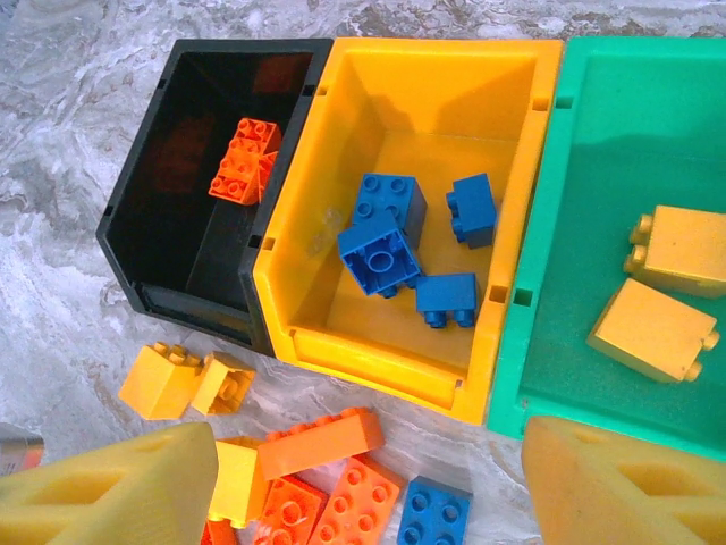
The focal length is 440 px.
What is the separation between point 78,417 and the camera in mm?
337

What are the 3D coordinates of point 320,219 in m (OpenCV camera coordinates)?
(-0.025, -0.030, 0.251)

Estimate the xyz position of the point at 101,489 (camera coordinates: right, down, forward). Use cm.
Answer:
(-4.3, 3.5, 7.1)

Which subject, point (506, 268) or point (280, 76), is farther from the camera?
point (280, 76)

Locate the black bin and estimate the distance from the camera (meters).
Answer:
(199, 267), 0.332 meters

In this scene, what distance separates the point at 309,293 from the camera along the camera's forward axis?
10.10 inches

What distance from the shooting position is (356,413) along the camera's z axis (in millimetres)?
237

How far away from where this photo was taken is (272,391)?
0.948 feet

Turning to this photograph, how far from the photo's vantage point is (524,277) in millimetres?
177

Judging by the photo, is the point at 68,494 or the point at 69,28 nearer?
the point at 68,494

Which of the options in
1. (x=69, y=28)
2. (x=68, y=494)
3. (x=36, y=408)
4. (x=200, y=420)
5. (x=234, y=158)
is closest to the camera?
(x=68, y=494)

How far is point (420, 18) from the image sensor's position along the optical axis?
1.077 feet

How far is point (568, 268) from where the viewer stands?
9.62 inches

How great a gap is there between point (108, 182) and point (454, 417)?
0.361m

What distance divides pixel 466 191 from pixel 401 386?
0.364ft

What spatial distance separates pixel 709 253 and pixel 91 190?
0.457m

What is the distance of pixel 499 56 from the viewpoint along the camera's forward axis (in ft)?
0.687

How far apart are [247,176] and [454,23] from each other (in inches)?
7.29
